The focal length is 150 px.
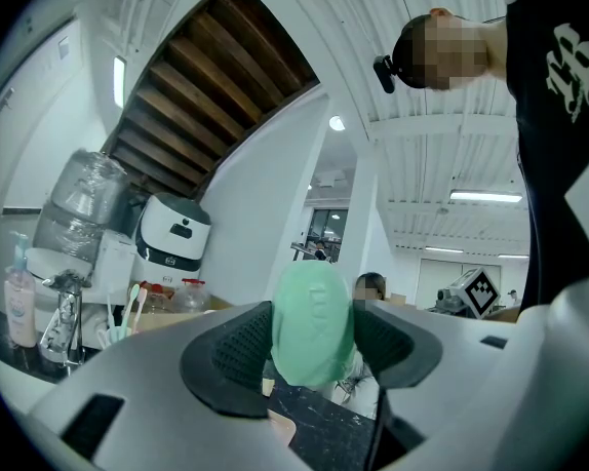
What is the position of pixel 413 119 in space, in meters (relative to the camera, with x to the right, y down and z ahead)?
(1.234, -1.229, 1.111)

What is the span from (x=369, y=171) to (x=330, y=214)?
6.502 m

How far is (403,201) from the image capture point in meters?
2.655

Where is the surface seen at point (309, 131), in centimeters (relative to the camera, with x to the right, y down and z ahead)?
(10.6, -82.9, 108.5)

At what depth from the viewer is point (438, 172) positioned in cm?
160.5

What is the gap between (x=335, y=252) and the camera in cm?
714.4

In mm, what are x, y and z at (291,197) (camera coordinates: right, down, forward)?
(-18, -232, 928)

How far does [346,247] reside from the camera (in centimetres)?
150.1

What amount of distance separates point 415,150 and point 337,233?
6.085m

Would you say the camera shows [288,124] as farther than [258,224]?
Yes

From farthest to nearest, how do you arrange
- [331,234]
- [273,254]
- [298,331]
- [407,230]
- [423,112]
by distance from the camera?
[331,234] > [407,230] > [423,112] > [273,254] > [298,331]

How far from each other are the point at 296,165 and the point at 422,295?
616.8cm

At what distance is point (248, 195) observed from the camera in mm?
1251

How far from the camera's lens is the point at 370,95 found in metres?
1.123

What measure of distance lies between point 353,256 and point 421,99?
1744 mm

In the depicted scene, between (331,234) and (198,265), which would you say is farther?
(331,234)

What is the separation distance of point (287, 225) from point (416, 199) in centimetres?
288.8

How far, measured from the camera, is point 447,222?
253.1cm

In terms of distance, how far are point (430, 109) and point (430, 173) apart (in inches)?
42.73

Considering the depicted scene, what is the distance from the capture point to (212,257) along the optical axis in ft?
4.188

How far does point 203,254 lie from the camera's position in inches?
55.25

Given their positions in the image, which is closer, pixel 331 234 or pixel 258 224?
pixel 258 224

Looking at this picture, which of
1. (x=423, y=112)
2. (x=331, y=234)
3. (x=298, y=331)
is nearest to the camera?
(x=298, y=331)
